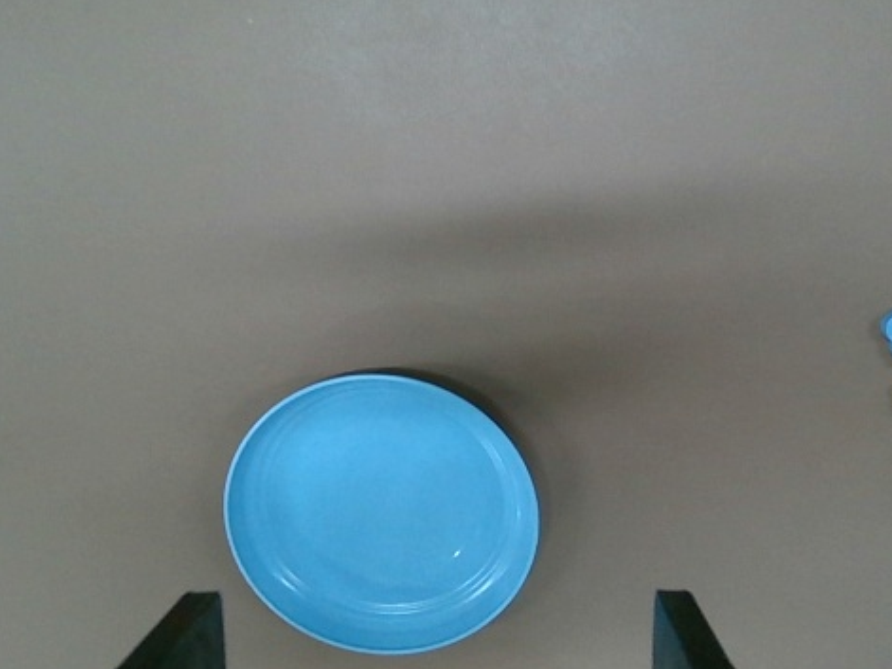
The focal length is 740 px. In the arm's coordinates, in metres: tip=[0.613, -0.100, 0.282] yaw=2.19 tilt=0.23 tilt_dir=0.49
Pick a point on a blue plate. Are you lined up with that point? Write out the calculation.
Blue plate: pixel (381, 512)
Going straight down, the gripper lands at: (483, 284)
Gap right in the picture: about -0.069 m
Gap up in the picture: about -0.150 m
Picture right, in the arm's axes = (cos(yaw), sin(yaw)) = (cos(2.19), sin(2.19)) = (-0.580, 0.814)
Picture up, in the arm's axes = (-sin(yaw), cos(yaw)) = (-0.814, -0.580)
Move = gap right * picture right + gap up * picture up = -0.069 * (-0.580, 0.814) + (-0.150) * (-0.814, -0.580) = (0.162, 0.031) m
New position = tip + move = (0.613, -0.100) + (0.162, 0.031) = (0.775, -0.069) m
Length of the move = sqrt(0.162^2 + 0.031^2) = 0.165 m
Lined up (within 0.02 m)? 0.165 >= 0.02, so no
